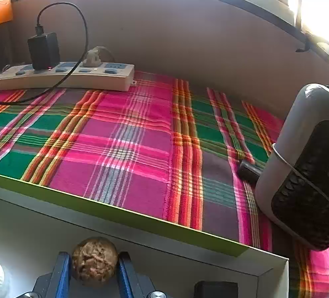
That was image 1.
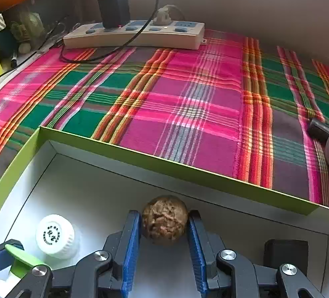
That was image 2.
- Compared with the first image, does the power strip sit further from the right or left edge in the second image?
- Left
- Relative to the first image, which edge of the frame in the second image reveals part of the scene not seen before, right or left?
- Left
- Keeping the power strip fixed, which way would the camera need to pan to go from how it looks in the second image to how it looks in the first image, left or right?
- Right
